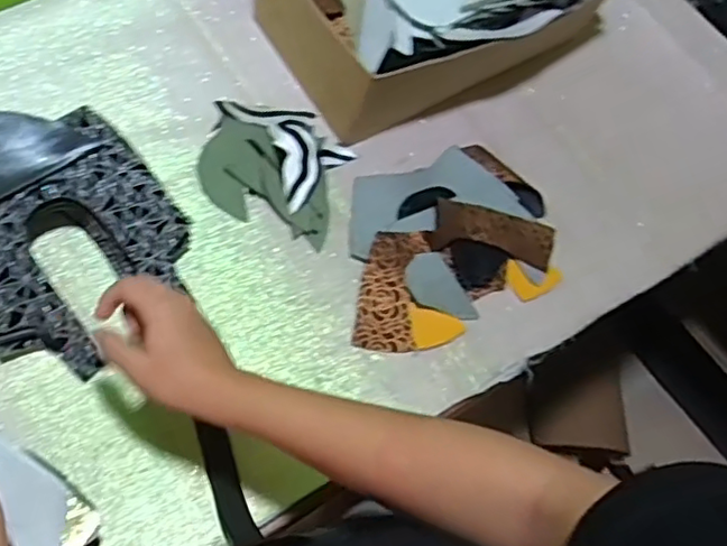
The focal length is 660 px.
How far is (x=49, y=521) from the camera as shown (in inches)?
17.93

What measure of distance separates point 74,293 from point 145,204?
10.2 centimetres

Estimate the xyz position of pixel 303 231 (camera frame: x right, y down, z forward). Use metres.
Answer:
(-0.062, -0.040, 0.642)

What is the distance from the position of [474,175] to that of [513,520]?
402 mm

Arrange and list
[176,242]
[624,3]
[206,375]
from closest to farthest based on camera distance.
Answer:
1. [206,375]
2. [176,242]
3. [624,3]

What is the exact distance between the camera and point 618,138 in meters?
0.769

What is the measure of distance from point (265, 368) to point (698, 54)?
1.959 ft

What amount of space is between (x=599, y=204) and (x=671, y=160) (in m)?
0.090

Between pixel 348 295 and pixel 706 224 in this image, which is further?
pixel 706 224

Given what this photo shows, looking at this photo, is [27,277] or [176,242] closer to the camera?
[27,277]

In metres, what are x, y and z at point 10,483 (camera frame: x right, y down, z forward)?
(-0.259, 0.156, 0.444)

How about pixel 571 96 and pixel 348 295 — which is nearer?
pixel 348 295

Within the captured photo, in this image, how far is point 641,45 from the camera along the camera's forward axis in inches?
32.34

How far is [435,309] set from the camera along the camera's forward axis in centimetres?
64.4

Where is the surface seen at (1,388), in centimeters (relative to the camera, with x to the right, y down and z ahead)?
(-30.8, 9.9, 51.5)

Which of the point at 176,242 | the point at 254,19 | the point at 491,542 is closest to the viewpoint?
the point at 491,542

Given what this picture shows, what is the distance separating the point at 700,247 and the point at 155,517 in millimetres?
590

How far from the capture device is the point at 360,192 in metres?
0.683

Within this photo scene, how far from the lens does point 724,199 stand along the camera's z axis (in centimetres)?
76.5

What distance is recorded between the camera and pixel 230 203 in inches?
24.99

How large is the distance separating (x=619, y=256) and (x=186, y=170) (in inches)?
17.06

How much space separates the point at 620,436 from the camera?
54.53 inches

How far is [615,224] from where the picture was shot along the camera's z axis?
73.9 cm
